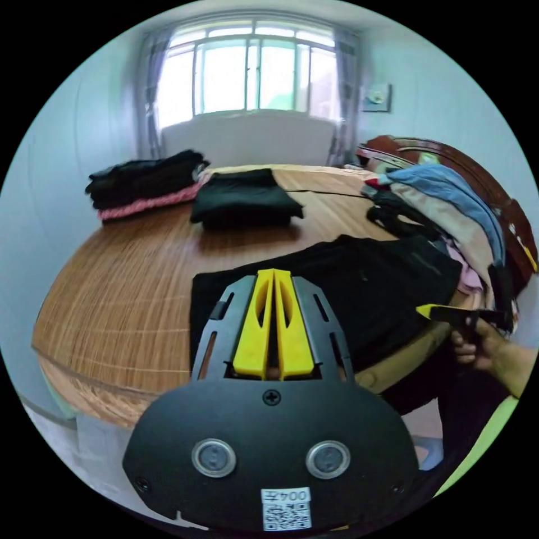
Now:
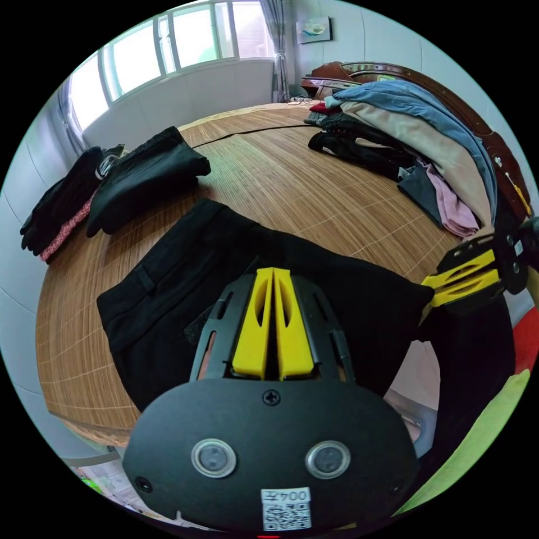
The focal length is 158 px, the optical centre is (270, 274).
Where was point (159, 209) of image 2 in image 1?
[257, 229]
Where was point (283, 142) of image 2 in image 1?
[346, 208]
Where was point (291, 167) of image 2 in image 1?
[355, 230]
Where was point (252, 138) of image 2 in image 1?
[323, 199]
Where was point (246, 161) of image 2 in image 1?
[323, 218]
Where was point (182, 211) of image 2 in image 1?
[281, 238]
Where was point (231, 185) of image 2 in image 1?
[315, 232]
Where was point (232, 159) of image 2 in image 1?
[312, 212]
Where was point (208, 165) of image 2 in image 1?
[303, 212]
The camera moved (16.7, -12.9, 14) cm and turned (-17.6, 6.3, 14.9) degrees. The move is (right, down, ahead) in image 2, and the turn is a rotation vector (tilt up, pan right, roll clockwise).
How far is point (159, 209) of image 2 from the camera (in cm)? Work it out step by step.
In image 1: (257, 229)
Lens distortion: too large to triangulate
Estimated depth: about 40.6 cm
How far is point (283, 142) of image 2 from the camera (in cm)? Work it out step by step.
In image 1: (346, 208)
Lens distortion: too large to triangulate
Estimated depth: about 57.8 cm
